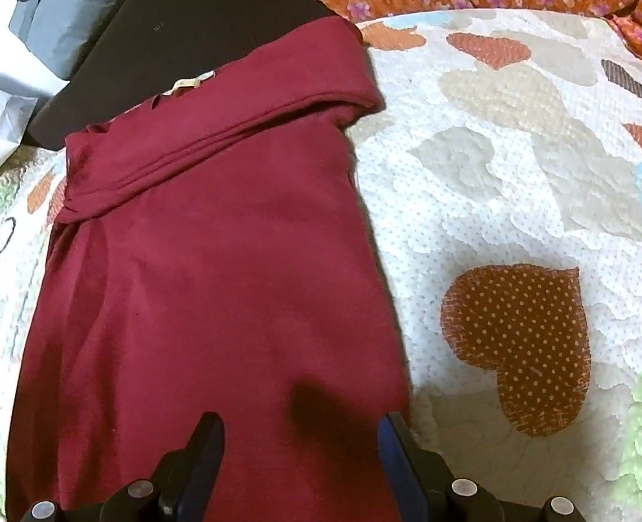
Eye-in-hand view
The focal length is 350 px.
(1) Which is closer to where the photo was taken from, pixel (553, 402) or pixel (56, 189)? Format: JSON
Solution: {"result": "pixel (553, 402)"}
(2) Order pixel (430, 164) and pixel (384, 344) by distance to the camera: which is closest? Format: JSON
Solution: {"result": "pixel (384, 344)"}
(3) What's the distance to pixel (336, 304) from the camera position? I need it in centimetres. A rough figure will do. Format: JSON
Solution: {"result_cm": 17}
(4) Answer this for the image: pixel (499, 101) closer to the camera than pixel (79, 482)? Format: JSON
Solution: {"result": false}
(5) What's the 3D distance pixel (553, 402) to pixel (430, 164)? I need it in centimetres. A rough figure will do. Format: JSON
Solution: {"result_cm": 16}
